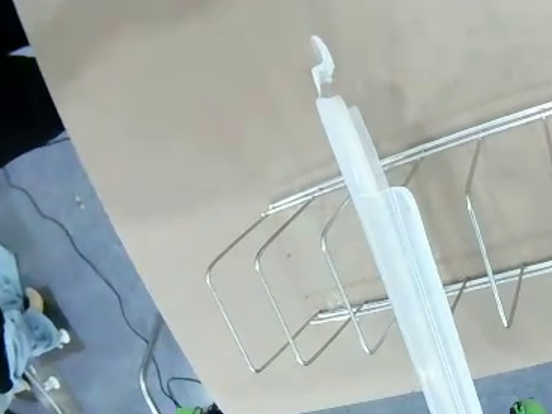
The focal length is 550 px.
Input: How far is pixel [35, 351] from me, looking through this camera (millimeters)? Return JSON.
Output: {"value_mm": 1851}
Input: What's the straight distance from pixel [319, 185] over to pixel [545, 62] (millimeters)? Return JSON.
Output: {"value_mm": 161}
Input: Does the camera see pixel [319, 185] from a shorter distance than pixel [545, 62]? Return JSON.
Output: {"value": false}
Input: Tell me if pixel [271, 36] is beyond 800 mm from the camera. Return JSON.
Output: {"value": false}
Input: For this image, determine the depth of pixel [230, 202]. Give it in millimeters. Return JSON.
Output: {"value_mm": 389}
